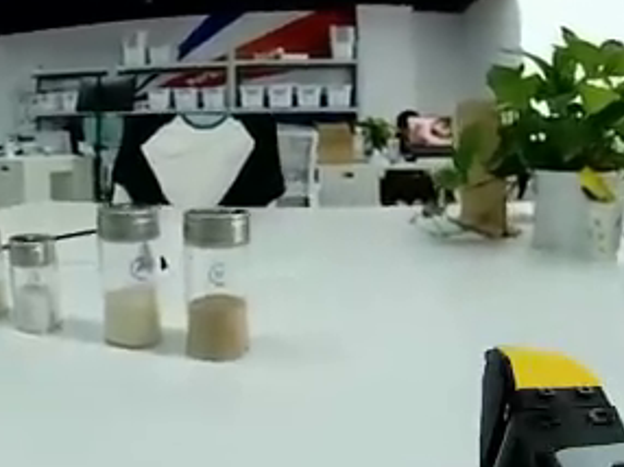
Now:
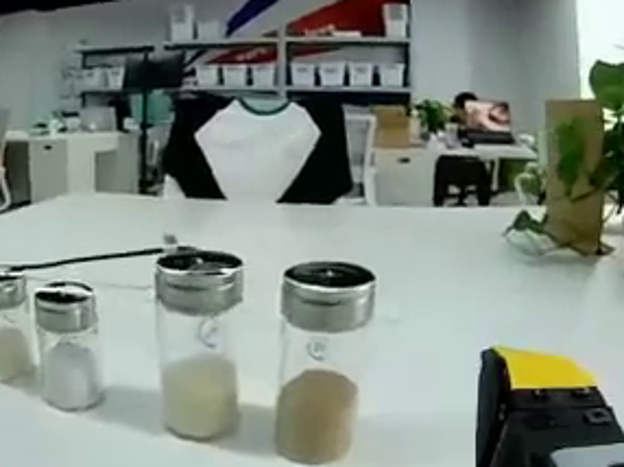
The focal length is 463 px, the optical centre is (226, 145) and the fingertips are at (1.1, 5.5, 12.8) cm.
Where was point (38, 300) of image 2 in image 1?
[10, 243]
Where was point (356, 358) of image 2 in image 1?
[248, 280]
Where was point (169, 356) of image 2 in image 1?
[109, 287]
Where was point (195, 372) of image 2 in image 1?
[128, 289]
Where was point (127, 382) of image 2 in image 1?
[80, 315]
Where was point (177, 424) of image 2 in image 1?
[115, 336]
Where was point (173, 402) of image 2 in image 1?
[112, 319]
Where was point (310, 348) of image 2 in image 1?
[212, 274]
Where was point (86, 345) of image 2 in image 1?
[47, 283]
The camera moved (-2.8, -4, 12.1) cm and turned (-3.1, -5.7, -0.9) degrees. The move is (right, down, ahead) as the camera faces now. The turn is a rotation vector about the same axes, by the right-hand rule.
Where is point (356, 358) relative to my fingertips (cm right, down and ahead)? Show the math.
Match in image 1: (248, 280)
Lens distortion: too large to triangulate
Estimated depth: about 23.5 cm
Right of the camera: about 7.4 cm
Down from the camera: about 12.1 cm
From the fingertips = (right, down, depth) - fingertips = (7.4, 12.1, 23.5) - (1.1, 5.5, 12.8) = (6.3, 6.6, 10.7) cm
Between the fingers? no
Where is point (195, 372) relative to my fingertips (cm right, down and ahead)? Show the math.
Match in image 1: (128, 289)
Lens distortion: too large to triangulate
Estimated depth: about 25.8 cm
Right of the camera: about -1.9 cm
Down from the camera: about 13.8 cm
From the fingertips = (right, down, depth) - fingertips = (-1.9, 13.8, 25.8) - (1.1, 5.5, 12.8) = (-3.0, 8.3, 13.0) cm
Between the fingers? no
